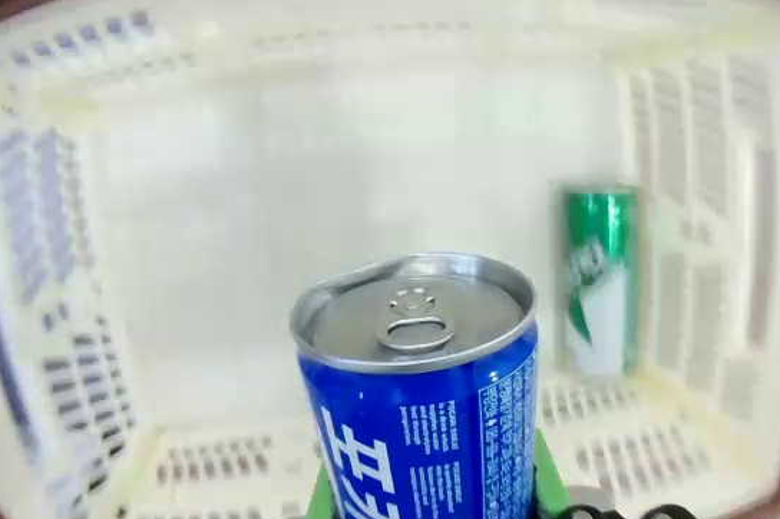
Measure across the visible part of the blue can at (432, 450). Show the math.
True size ≈ 4.3 cm
Edge pixels: (330, 476), (534, 426)
Size in the image = √((534 − 330)² + (476 − 426)²) = 210 px
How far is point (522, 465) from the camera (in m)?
0.104
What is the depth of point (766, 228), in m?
0.218
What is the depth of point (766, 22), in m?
0.167
